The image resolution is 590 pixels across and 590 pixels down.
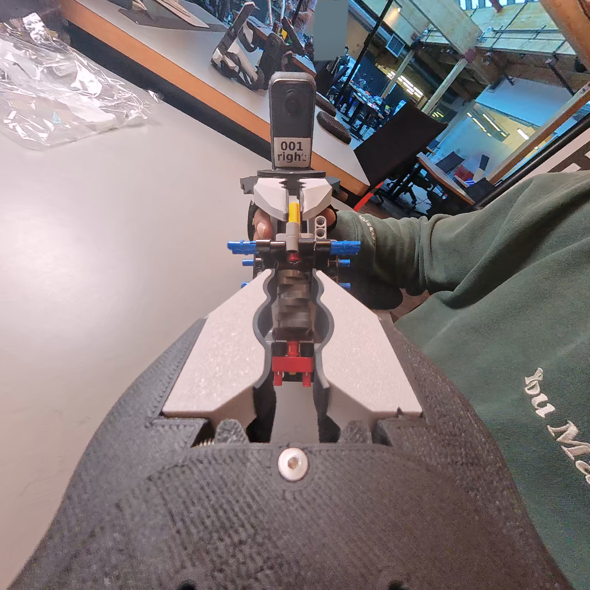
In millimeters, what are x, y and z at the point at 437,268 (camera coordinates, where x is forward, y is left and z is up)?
(379, -218, 41)

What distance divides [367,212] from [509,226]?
3.050 meters

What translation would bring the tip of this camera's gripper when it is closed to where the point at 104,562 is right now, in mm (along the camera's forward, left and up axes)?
(-114, 30, -56)

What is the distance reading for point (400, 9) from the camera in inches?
189.33

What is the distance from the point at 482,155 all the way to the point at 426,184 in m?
1.715

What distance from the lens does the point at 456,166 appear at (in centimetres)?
410.4

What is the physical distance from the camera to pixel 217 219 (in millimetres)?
342

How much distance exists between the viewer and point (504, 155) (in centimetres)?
452.3

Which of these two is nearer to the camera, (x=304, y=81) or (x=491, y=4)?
(x=304, y=81)

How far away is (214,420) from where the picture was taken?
6.3 centimetres

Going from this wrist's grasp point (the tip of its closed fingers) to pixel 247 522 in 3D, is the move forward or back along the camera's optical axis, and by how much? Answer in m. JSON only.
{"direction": "back", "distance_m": 0.110}

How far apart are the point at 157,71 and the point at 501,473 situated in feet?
2.206

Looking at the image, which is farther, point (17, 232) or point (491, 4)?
point (491, 4)

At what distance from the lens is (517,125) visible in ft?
15.469

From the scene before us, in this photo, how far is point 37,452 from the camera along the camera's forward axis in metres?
0.136

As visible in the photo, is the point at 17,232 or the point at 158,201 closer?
the point at 17,232

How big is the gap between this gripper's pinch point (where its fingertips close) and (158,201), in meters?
0.249

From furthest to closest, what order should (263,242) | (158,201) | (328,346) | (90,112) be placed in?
(90,112)
(158,201)
(263,242)
(328,346)

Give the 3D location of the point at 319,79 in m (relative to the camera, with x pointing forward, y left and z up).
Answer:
(2.903, -0.286, 2.532)

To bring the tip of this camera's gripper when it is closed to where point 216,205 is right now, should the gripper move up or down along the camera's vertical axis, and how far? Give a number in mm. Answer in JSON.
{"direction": "up", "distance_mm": 115}

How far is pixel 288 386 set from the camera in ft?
0.781

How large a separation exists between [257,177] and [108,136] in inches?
10.00

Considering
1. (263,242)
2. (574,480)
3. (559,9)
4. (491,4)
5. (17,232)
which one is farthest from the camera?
(491,4)

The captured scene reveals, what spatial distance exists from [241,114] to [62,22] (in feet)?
0.933

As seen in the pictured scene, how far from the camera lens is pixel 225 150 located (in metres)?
0.486

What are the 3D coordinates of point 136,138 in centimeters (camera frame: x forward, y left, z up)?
(36.4, 23.3, 23.0)

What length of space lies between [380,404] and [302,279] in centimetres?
8.4
